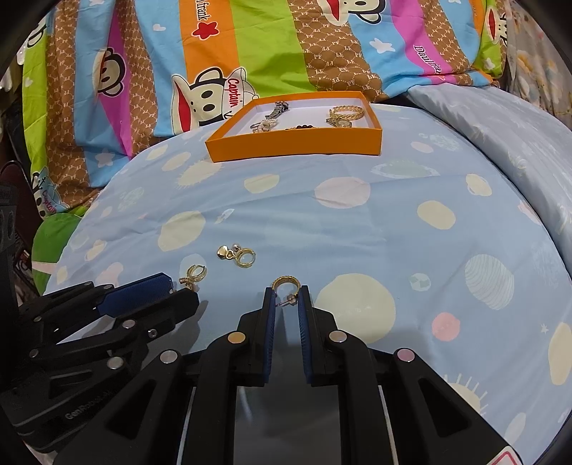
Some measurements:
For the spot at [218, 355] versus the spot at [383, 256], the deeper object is the spot at [383, 256].
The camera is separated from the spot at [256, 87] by 16 inches.
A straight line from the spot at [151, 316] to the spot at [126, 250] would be 6 inches long.
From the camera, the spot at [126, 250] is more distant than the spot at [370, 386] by 5 inches.
